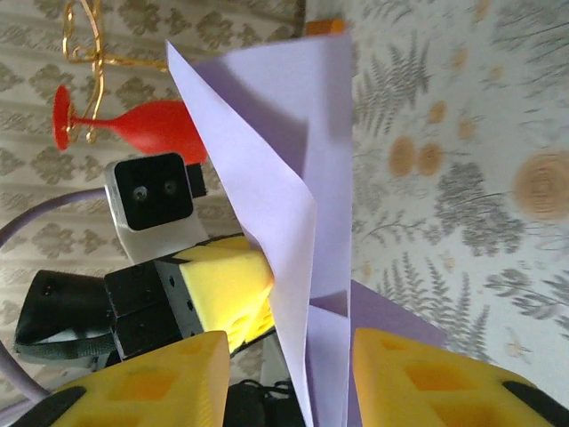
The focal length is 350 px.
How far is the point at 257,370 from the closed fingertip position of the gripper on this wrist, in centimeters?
80.2

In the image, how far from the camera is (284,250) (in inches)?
5.31

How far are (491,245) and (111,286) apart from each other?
0.239 meters

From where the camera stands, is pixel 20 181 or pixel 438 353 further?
pixel 20 181

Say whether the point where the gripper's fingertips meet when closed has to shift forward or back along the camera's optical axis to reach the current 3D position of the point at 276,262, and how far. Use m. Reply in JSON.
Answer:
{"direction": "forward", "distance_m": 0.047}

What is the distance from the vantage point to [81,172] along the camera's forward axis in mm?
642

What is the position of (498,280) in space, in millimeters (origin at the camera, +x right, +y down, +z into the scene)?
(142, 45, 231)

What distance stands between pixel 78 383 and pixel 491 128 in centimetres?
27.0

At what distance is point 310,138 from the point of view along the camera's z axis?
12.2 centimetres

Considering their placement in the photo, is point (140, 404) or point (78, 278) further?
point (78, 278)

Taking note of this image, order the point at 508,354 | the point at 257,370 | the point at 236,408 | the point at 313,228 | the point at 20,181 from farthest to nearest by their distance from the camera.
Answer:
the point at 257,370 → the point at 20,181 → the point at 236,408 → the point at 508,354 → the point at 313,228

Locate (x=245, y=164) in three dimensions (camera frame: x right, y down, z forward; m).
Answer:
(-0.016, -0.019, 0.138)

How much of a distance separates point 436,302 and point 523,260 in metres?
0.086

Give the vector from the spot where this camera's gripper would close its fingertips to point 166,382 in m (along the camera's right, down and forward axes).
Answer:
(-0.026, -0.001, -0.023)

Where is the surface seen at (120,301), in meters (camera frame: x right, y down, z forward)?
(-0.086, 0.045, 0.178)

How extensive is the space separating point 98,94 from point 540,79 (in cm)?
51.9

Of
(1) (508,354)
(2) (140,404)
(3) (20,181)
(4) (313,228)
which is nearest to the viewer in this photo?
(2) (140,404)

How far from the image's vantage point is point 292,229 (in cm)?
12.9

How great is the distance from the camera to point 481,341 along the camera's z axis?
0.790 ft

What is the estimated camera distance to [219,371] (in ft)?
0.271

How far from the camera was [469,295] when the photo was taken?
253 mm

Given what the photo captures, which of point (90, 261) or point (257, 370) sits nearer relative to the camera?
point (90, 261)

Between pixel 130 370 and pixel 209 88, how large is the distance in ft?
0.338

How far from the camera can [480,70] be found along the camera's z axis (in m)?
0.252

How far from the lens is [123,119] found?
41.8 cm

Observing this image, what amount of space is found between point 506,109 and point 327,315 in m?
0.197

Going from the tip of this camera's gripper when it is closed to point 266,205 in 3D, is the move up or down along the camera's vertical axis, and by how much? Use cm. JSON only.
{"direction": "up", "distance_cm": 3.8}
